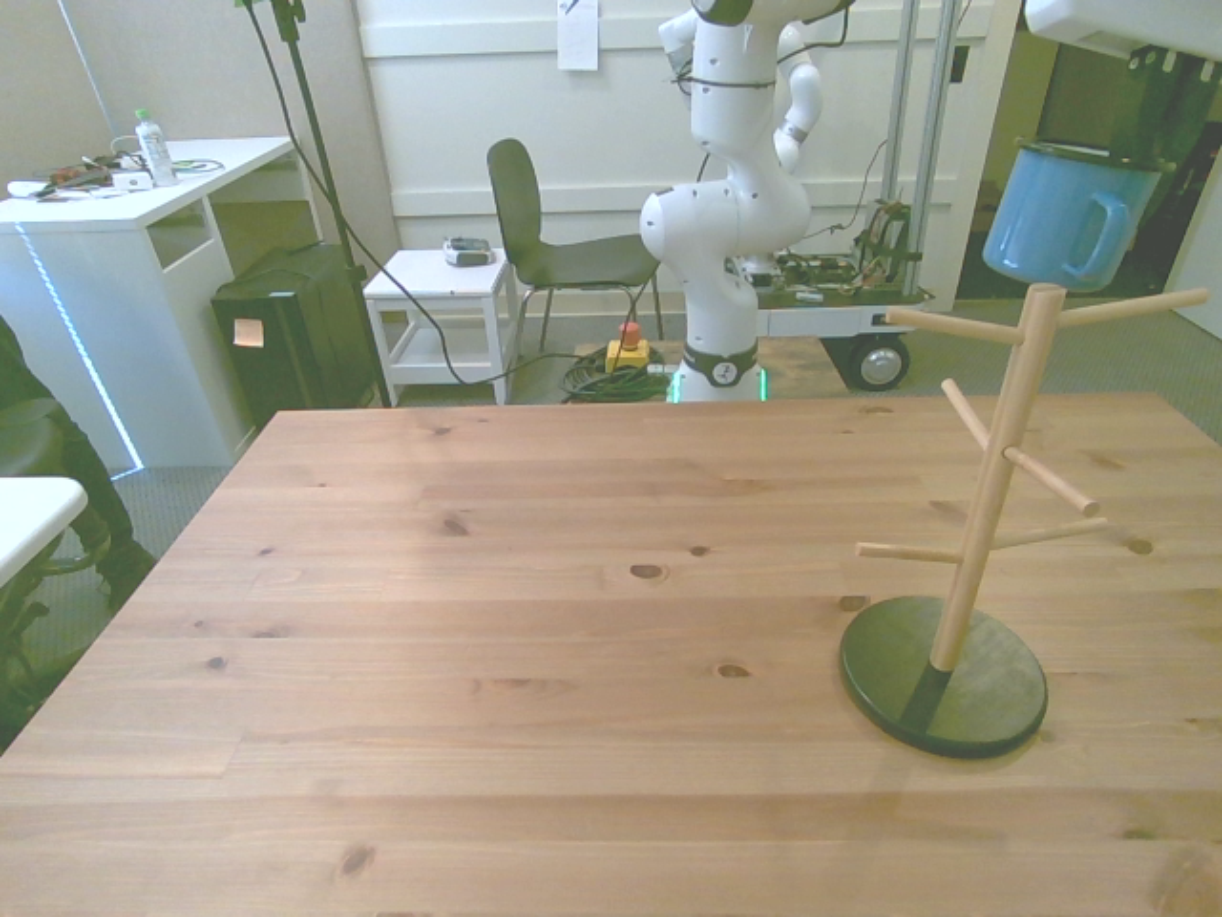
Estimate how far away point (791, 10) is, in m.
0.845
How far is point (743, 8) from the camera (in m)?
0.819
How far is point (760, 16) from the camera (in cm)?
84.2
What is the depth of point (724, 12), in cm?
82.1
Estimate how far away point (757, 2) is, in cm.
81.9
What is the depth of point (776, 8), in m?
0.834
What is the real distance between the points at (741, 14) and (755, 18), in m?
0.026
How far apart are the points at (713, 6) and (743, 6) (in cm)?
3.3
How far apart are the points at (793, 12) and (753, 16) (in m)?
0.050
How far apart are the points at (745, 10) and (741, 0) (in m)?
0.016
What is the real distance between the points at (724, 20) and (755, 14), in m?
0.035
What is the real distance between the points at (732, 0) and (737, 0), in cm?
0.6
